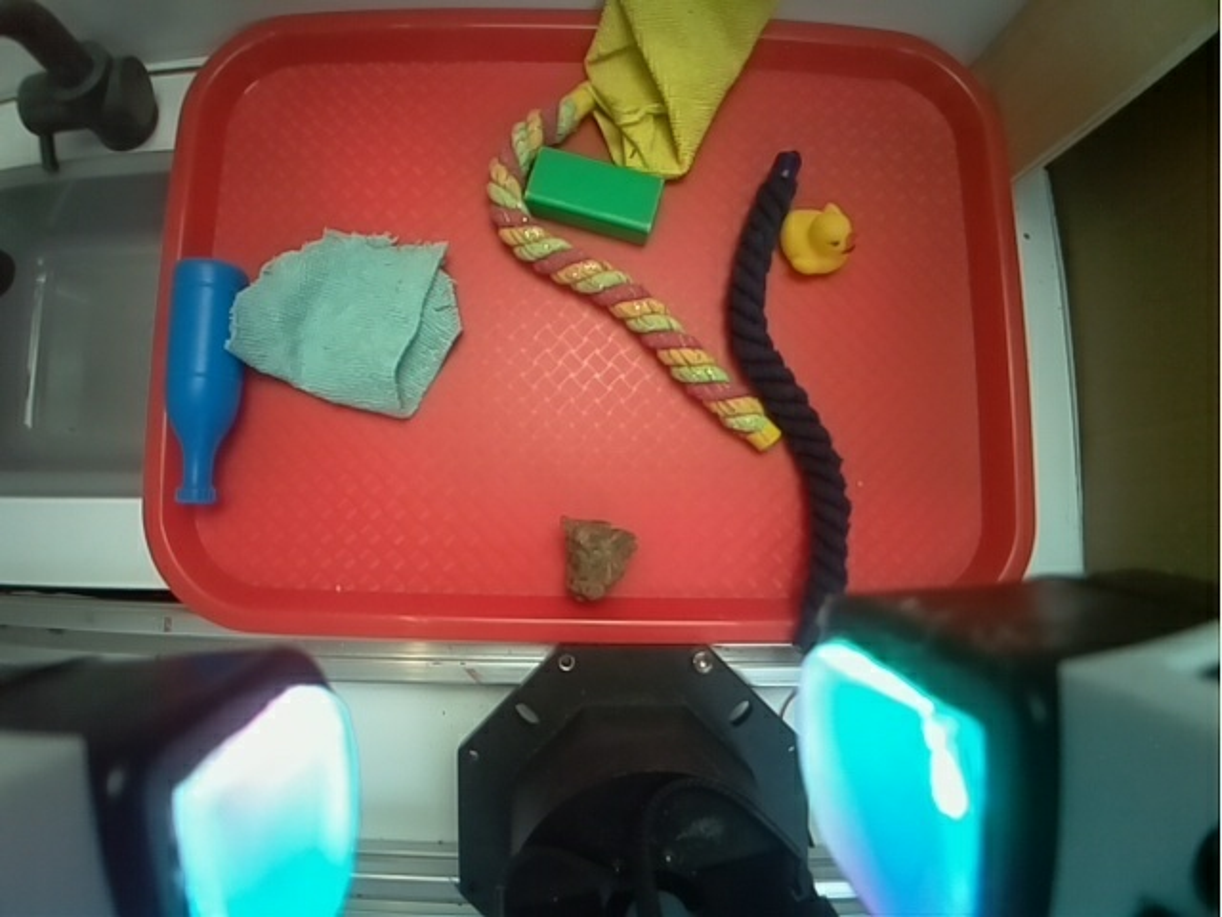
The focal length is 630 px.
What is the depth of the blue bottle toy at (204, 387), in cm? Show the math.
True size ≈ 10.4 cm
Edge pixels: (200, 503), (209, 258)
Size in pixels = sqrt((209 - 200)^2 + (503 - 258)^2) = 245 px
Depth = focal length * true size / size in pixels = 630 * 10.4 / 245 = 26.7 cm
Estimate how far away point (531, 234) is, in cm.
28.6
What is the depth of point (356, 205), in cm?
29.8
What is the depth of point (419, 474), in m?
0.284
